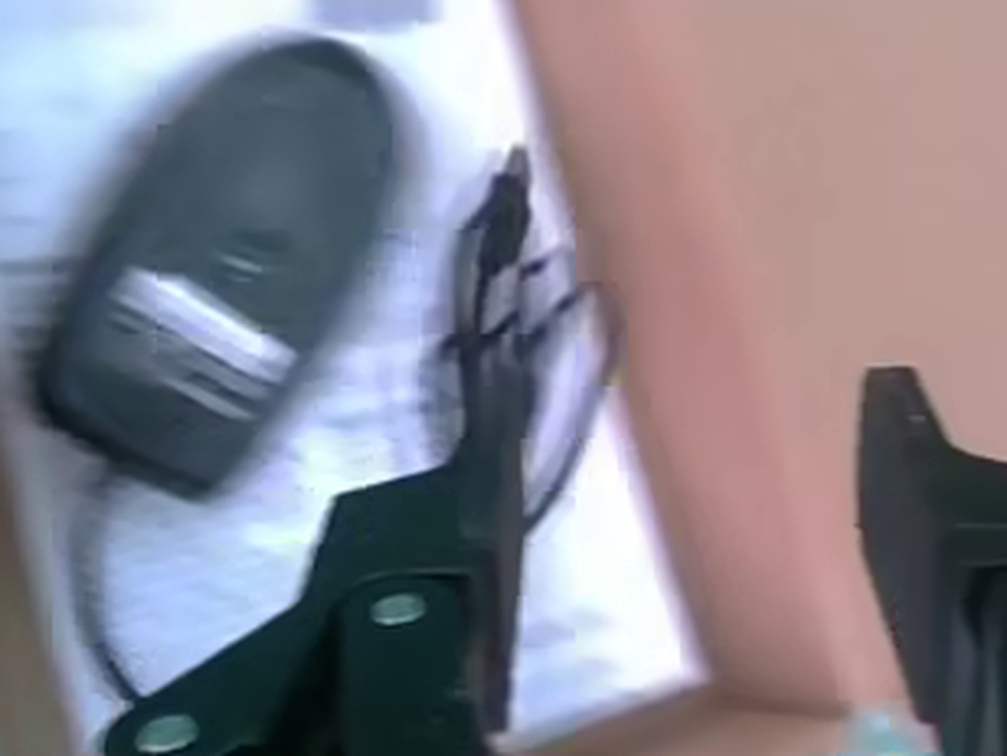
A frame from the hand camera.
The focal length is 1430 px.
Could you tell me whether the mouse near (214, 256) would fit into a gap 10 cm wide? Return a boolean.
true
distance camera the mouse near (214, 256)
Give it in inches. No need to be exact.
13
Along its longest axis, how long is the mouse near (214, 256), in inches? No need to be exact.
5
